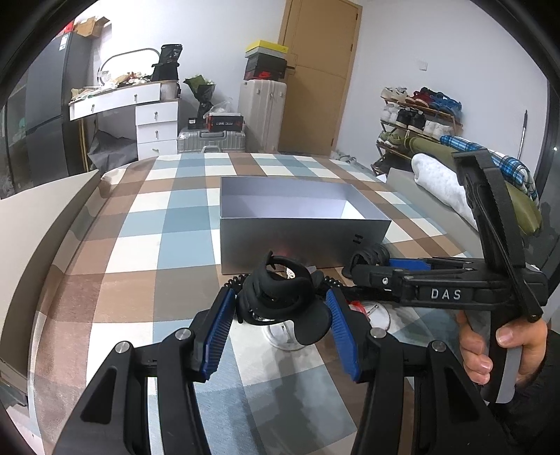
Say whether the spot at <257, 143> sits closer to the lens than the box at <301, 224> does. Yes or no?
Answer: No
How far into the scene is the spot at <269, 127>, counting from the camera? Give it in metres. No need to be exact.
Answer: Approximately 1.56 metres
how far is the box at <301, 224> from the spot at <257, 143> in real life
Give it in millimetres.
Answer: Approximately 1616 millimetres
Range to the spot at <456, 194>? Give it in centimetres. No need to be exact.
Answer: Approximately 33 centimetres
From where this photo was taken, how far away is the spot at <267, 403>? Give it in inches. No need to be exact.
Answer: Approximately 5 inches
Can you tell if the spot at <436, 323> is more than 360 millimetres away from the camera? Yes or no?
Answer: No
